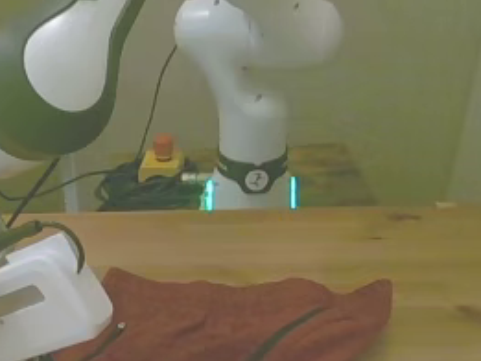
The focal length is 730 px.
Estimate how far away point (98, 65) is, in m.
0.506
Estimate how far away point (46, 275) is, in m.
0.519
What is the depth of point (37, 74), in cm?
47.9
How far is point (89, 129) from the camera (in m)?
0.508
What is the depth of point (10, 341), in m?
0.559
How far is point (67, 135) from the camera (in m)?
0.500
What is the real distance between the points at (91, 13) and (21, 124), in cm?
10.0
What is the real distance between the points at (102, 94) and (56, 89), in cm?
3.8
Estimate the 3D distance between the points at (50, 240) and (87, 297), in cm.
4.9
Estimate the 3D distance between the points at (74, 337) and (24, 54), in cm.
20.1
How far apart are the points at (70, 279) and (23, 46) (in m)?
0.162
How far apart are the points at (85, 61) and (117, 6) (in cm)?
6.7
